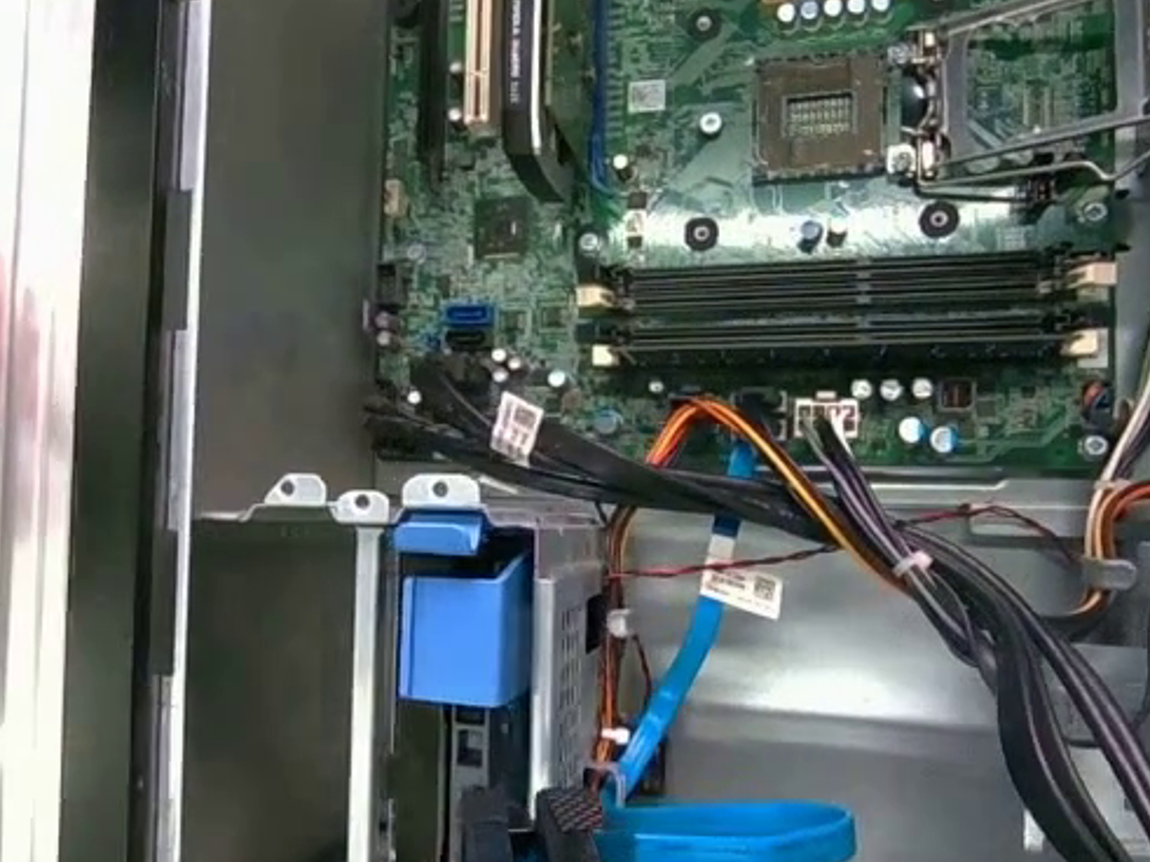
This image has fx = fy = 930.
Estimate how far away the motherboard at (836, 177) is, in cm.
31.2
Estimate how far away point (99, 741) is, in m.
0.20
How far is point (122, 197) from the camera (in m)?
0.21
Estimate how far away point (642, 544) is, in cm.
33.9
